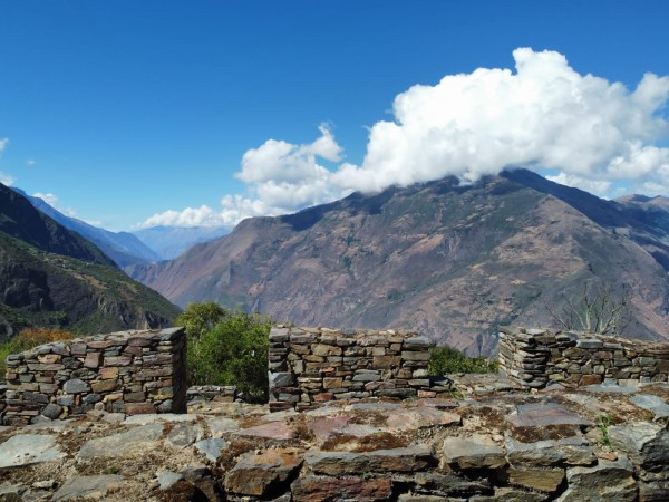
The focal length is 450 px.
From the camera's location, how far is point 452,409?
5723mm

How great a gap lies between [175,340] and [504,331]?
7870 millimetres

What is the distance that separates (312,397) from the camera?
368 inches

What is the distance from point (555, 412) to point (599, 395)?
3.44ft

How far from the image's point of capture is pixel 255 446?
497 centimetres

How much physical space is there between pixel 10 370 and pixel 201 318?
110 feet

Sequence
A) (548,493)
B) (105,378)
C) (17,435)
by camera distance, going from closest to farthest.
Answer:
1. (548,493)
2. (17,435)
3. (105,378)

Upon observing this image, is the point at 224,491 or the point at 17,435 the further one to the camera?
the point at 17,435

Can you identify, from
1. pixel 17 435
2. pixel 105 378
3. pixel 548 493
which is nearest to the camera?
pixel 548 493

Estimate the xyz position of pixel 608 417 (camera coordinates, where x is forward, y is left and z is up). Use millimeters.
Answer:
(5316, -3205, -1952)

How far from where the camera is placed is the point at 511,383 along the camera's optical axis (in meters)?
10.7

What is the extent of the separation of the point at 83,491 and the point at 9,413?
646 cm

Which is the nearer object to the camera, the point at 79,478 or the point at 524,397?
the point at 79,478

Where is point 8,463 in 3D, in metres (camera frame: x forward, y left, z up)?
(4.94, 3.55, -2.31)

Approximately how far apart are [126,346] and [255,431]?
5.10m

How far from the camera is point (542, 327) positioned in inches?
430

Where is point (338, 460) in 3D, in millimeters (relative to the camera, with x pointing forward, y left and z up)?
(4609, -40, -2122)

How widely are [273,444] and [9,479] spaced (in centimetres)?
271

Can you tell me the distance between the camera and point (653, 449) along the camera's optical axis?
4668 mm

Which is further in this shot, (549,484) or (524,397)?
(524,397)

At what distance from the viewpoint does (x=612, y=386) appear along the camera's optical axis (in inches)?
266

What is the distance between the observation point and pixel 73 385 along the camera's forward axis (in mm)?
9133

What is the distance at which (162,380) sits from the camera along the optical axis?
9312mm
